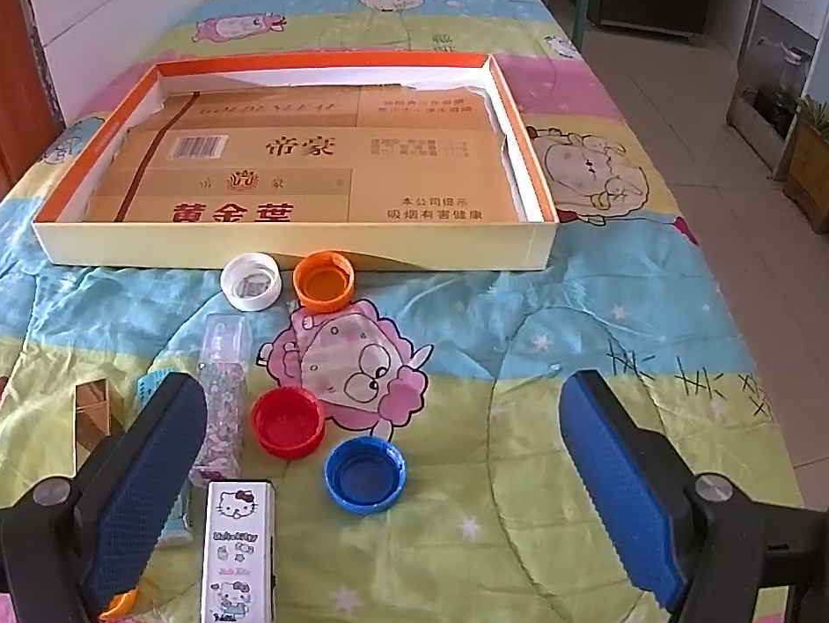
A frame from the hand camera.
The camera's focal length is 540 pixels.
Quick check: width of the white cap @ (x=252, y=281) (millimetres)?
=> I'd estimate 32 millimetres.
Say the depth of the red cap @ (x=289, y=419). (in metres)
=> 0.222 metres or so.
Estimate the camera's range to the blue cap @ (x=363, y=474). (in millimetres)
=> It's 200 millimetres away.
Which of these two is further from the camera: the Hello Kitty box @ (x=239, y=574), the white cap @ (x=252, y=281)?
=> The white cap sits farther back.
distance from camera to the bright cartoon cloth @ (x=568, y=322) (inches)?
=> 10.4 inches from the camera.
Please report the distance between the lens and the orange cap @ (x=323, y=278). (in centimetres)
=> 28.2 centimetres from the camera.
